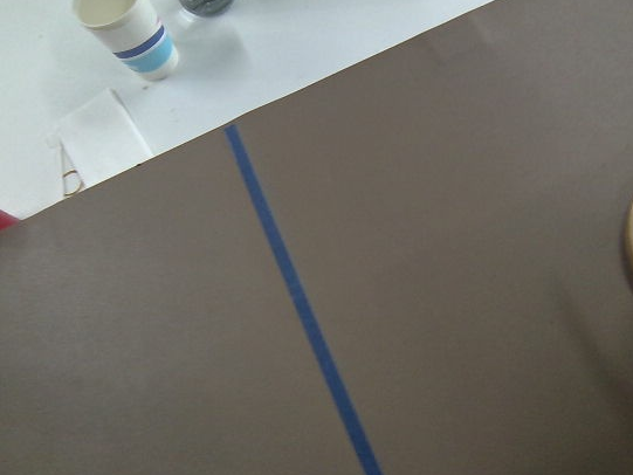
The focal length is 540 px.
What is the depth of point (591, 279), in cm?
34.5
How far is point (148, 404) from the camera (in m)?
0.367
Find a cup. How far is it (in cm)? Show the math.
Position in the image: (112, 7)
Opposite edges: (104, 43), (154, 10)
Apparent span = √((154 - 104)² + (43 - 10)²) = 60 px
True span ≈ 5.6 cm
Distance from the camera = focal length · true span / apparent span = 540 · 5.6 / 60 = 50.4 cm
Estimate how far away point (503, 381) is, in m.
0.330
